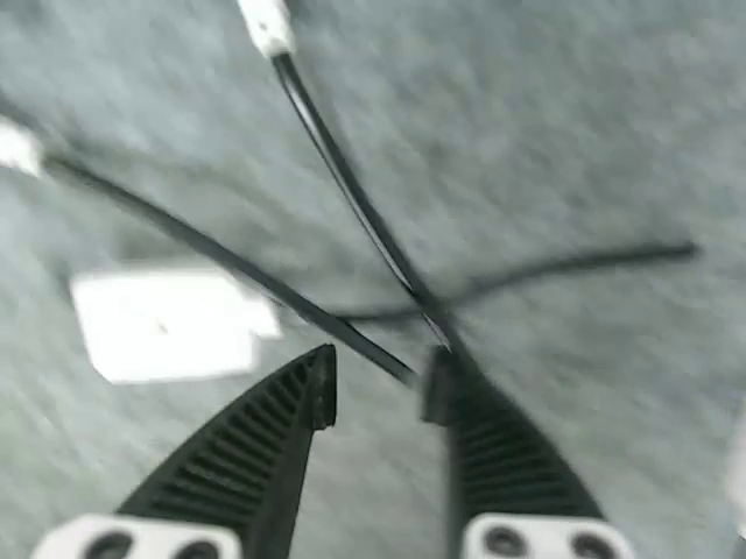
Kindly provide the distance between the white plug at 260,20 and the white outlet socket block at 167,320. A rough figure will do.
9 centimeters

